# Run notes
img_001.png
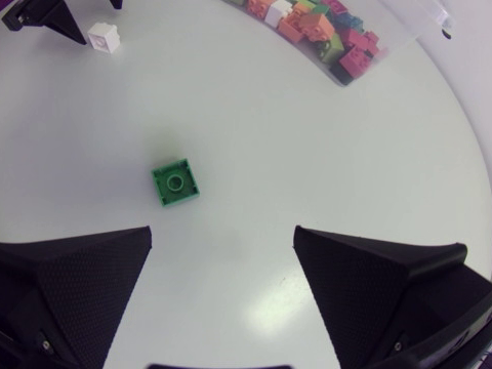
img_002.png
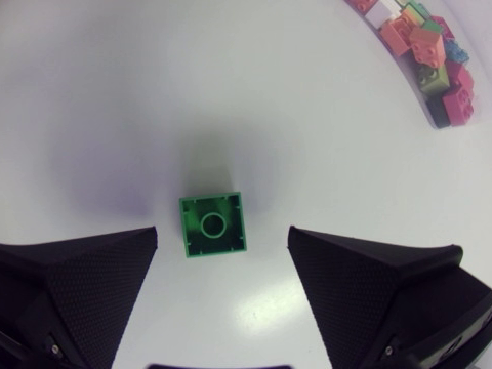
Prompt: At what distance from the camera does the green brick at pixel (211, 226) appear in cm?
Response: 12.5

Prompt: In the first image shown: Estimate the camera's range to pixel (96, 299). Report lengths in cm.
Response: 5.4

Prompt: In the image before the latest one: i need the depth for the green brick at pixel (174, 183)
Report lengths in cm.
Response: 18.8

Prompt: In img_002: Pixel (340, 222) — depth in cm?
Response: 15.4

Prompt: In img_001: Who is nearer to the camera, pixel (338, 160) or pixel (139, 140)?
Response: pixel (139, 140)

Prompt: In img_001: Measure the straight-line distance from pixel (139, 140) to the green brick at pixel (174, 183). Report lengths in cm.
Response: 5.9

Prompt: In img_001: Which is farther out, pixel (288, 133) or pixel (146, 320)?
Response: pixel (288, 133)

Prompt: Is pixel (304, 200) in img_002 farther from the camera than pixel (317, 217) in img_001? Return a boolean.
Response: False

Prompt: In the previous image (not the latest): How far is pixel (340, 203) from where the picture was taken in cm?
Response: 23.5

